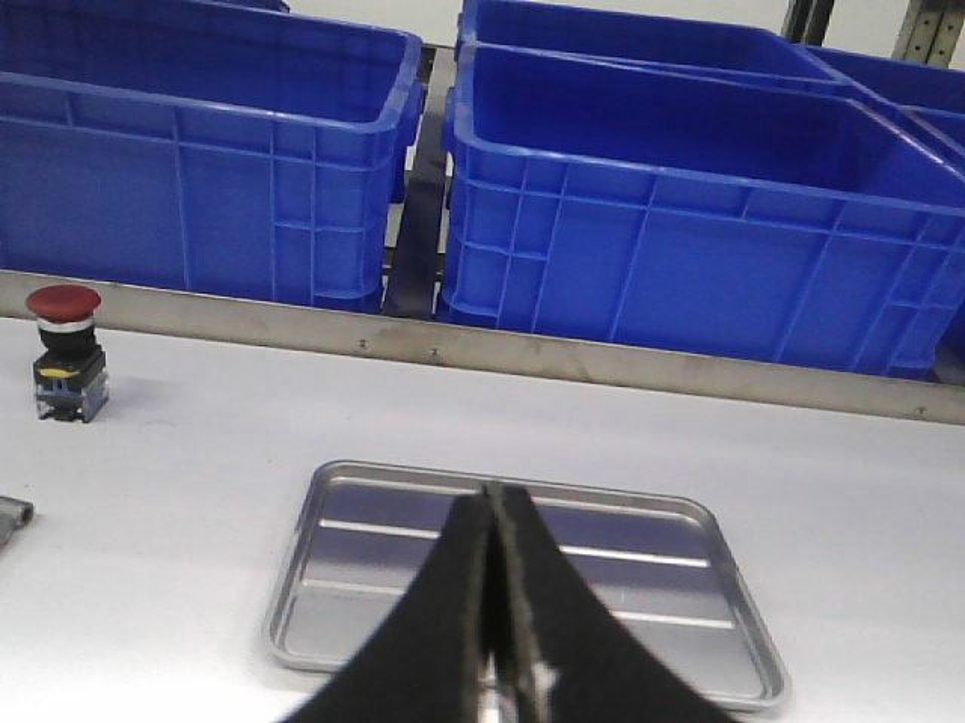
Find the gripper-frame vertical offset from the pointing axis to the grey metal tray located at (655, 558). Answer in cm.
Down: 18.4 centimeters.
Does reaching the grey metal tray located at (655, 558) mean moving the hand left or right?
Right.
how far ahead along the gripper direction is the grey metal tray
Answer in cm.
24.7 centimeters.
